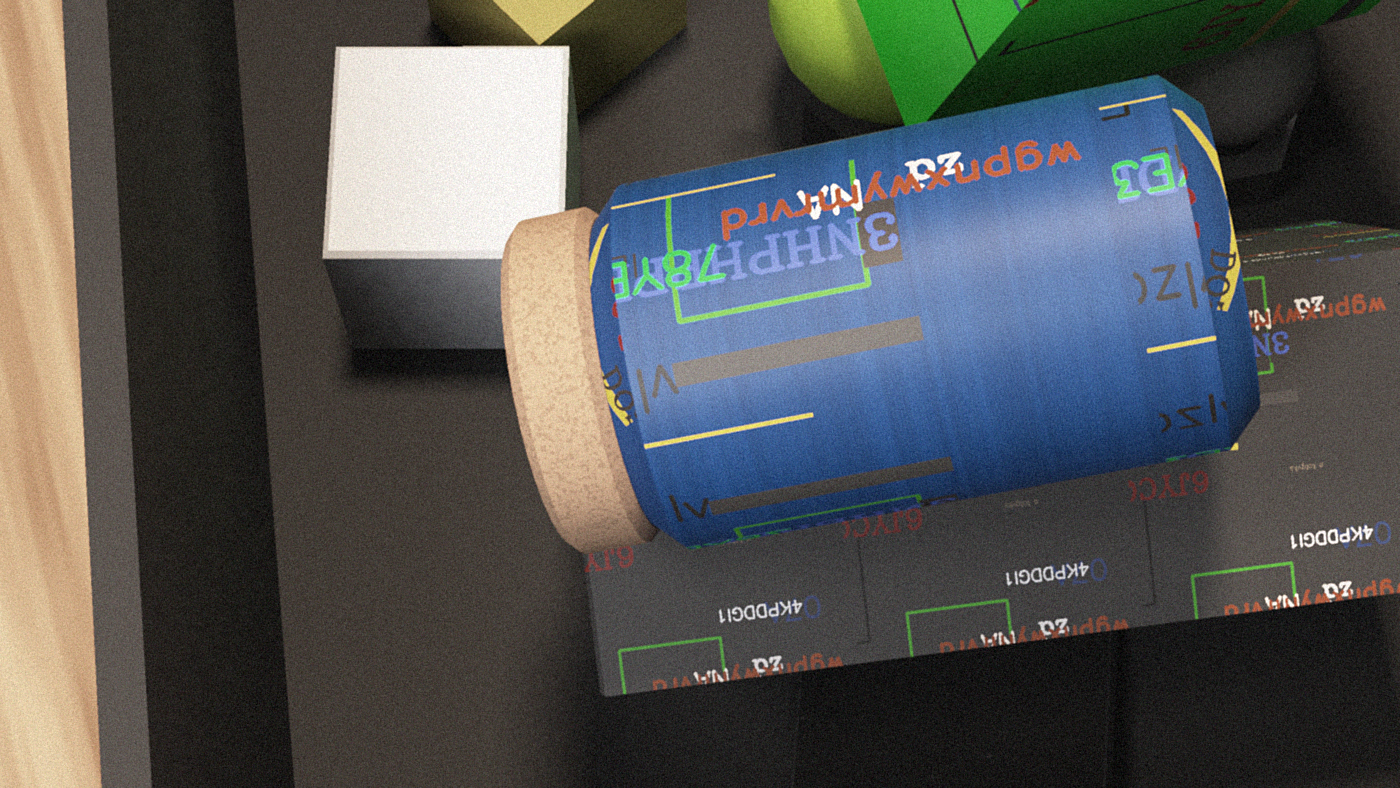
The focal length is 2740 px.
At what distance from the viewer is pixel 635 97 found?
0.651 metres

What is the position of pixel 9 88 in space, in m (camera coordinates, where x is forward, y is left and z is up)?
(0.657, 0.166, 0.073)

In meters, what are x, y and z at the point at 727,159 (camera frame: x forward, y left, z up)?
(0.644, -0.006, 0.055)

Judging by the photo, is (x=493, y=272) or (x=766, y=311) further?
(x=493, y=272)

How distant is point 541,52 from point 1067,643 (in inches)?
6.74

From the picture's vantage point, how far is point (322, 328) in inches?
24.77

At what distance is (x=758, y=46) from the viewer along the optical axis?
2.151 ft

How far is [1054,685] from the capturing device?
58.3 centimetres

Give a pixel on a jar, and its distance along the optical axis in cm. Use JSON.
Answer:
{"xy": [883, 322], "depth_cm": 43.2}

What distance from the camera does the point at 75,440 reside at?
62.3 cm

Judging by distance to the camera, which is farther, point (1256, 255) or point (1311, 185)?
point (1311, 185)

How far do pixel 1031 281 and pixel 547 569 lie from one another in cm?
20.6

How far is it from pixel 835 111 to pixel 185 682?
232 mm

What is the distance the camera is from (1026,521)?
1.664ft

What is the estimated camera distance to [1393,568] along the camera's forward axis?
512 millimetres

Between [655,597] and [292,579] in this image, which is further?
[292,579]

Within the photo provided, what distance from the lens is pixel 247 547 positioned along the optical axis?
562 mm

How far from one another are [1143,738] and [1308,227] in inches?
4.54
